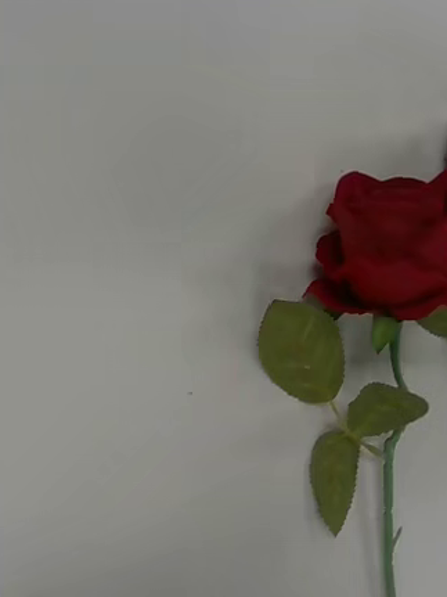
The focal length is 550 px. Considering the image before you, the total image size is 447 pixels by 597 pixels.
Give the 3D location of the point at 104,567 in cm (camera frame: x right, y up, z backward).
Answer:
(-5.7, -12.9, -25.4)

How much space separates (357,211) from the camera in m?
0.248

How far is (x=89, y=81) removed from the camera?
249 mm

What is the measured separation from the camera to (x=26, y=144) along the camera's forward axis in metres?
0.240

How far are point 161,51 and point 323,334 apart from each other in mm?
155

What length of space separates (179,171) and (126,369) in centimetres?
9.8

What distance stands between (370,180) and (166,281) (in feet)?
0.385

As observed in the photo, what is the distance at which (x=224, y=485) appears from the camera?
27.5 cm

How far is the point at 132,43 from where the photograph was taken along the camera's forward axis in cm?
25.6

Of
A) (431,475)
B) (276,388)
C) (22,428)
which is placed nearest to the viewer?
(22,428)

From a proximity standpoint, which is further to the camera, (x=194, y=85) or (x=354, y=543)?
(x=354, y=543)

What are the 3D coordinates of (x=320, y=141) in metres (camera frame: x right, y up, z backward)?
(0.052, 0.083, -0.292)

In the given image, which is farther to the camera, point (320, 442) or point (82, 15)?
point (320, 442)

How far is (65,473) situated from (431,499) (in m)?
0.220

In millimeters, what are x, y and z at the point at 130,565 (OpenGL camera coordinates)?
(-45, -131, -258)

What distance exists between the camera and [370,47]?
30.2 cm

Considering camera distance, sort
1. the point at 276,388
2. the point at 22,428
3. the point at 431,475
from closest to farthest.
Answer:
the point at 22,428
the point at 276,388
the point at 431,475

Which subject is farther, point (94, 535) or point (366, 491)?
point (366, 491)

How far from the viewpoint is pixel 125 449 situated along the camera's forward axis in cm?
25.7

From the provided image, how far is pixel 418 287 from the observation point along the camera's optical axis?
238 mm

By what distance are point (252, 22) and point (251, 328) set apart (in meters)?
0.153

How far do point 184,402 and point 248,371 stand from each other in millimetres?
37

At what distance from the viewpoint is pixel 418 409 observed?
0.255 m
